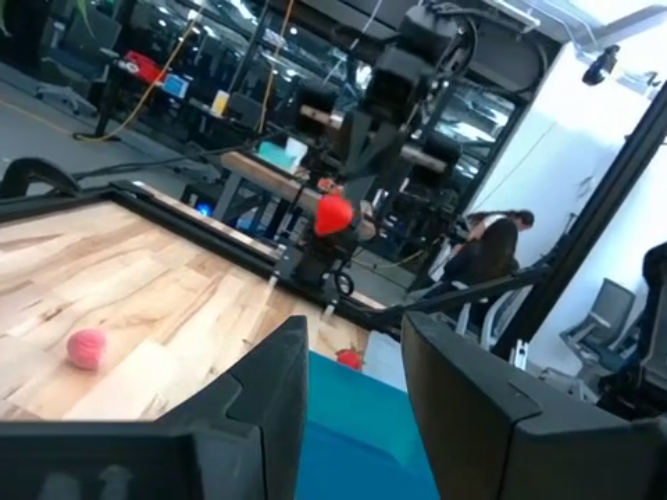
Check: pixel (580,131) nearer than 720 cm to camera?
yes

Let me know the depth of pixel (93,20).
405 cm

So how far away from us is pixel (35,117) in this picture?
384 cm

